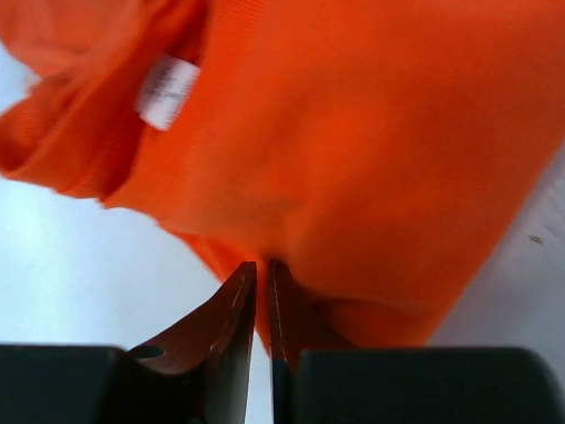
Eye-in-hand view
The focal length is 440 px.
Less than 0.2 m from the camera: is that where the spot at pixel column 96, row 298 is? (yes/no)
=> No.
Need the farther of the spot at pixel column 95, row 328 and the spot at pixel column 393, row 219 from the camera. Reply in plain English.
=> The spot at pixel column 95, row 328 is deeper.
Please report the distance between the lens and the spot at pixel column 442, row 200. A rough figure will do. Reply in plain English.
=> About 0.11 m.
